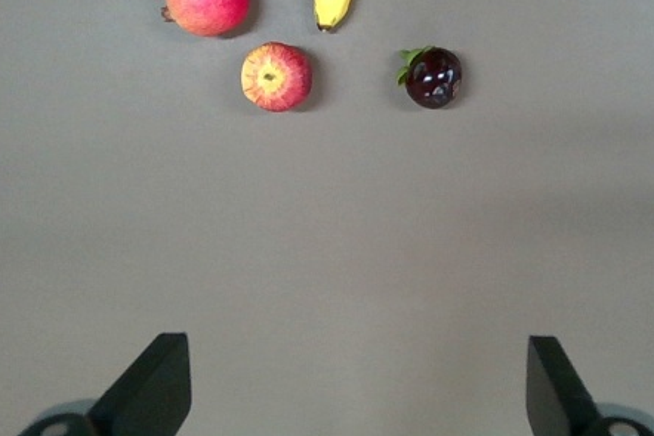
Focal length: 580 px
From this vantage point, how far off is the apple at (275,68) (mm)?
556 millimeters

Determine if the end effector, advanced 290 millimeters along its pointing direction, would still be short of the small dark fruit at (429,74).
yes

From the wrist camera view, is the small dark fruit at (429,74) on the gripper's left side?
no

